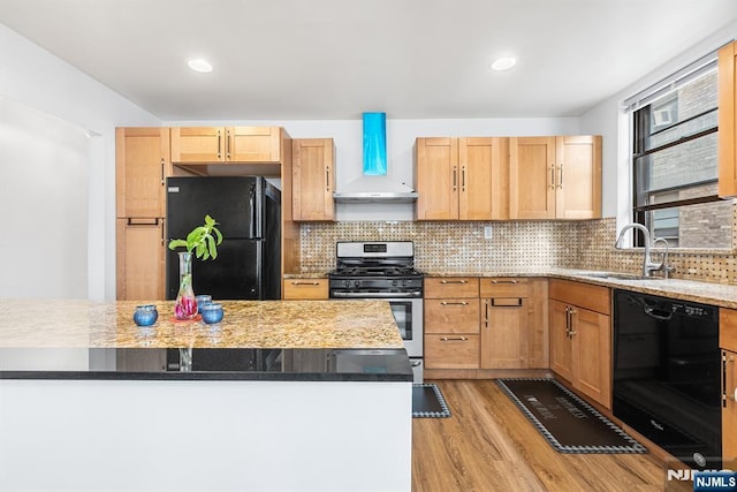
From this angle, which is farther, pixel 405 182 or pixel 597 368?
pixel 405 182

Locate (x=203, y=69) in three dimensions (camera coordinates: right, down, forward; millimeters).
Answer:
(-1172, -1250, 2742)

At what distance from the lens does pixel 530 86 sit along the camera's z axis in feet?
10.1

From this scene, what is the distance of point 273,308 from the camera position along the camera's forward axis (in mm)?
1741

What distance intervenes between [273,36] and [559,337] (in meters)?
3.01

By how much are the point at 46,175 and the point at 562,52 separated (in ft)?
14.3

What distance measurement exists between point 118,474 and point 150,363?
0.29 m

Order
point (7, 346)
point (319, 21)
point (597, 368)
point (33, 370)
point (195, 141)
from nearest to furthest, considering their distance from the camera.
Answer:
point (33, 370)
point (7, 346)
point (319, 21)
point (597, 368)
point (195, 141)

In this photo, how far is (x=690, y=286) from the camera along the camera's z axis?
2154mm

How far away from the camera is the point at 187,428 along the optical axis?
3.14 feet

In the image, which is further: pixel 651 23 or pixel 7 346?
pixel 651 23

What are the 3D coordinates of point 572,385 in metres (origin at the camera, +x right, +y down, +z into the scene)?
(1.55, 1.05, 2.92)

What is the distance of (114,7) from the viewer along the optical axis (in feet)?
6.67

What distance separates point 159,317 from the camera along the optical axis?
1.53 meters

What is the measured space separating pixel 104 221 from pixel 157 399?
285 centimetres

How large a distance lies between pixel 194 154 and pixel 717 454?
3.85 metres

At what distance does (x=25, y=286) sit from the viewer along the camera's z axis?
3240 mm

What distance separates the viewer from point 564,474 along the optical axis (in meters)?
1.95

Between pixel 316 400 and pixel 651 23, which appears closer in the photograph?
pixel 316 400

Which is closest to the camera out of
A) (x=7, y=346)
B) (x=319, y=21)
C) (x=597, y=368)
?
(x=7, y=346)

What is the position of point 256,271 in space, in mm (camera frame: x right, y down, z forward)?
(-870, 196, 2996)

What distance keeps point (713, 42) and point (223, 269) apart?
3.59 m

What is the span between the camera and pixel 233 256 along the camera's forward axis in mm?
2998
